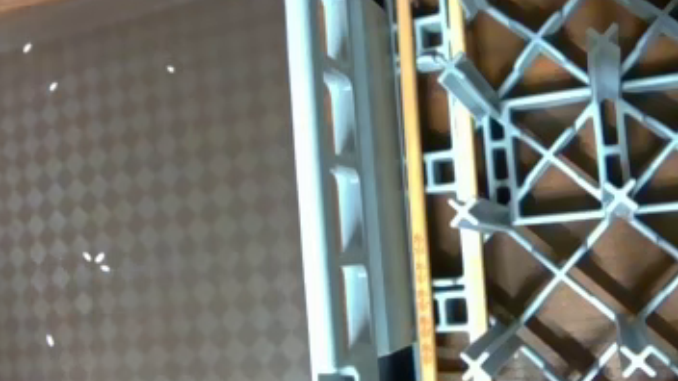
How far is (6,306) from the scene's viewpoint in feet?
1.385

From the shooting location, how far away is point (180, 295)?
0.368 m

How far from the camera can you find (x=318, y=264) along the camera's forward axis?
0.229 meters

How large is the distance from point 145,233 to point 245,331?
88 mm

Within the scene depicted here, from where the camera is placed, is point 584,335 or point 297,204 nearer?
point 584,335

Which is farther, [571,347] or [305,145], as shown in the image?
[571,347]

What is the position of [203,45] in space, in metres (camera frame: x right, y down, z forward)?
(-0.078, -0.084, 0.377)

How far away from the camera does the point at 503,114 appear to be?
28.8 centimetres

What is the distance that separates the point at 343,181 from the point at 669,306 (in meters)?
0.154

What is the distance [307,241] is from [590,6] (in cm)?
17.2

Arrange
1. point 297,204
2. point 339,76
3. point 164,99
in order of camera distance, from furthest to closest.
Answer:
point 164,99, point 297,204, point 339,76

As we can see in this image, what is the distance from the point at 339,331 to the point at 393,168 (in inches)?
3.73

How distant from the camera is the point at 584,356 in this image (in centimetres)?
27.6

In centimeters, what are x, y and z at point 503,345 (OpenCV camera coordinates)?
(7.2, 6.7, 26.3)

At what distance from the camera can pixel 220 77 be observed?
0.371 metres

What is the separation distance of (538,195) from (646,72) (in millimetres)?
72

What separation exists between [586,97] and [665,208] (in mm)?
61

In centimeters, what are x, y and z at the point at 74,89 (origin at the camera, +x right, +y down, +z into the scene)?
(-16.6, -6.3, 41.5)

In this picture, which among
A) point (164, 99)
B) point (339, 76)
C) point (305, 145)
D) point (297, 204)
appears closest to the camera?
point (305, 145)

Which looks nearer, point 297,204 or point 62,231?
point 297,204

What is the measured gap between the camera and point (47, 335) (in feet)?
1.333

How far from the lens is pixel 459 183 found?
11.31 inches

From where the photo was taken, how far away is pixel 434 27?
308mm
